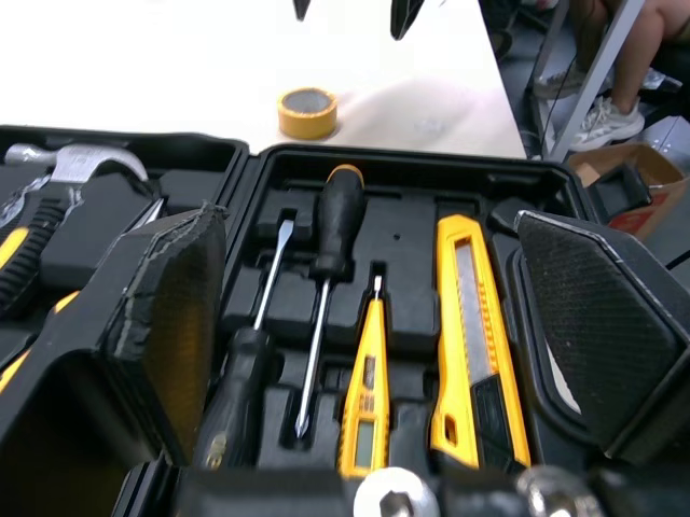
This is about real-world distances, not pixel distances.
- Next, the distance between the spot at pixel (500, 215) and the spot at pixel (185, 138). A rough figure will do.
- Best guess: 19 cm.
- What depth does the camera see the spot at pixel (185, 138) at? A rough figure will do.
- Its depth is about 25 cm.
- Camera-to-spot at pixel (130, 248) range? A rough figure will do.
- Approximately 7 cm.
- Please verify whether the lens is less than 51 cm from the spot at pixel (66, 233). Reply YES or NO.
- YES.
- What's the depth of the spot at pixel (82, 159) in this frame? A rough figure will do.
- It's 24 cm away.
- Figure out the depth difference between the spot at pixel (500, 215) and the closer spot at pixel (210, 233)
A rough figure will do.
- by 14 cm
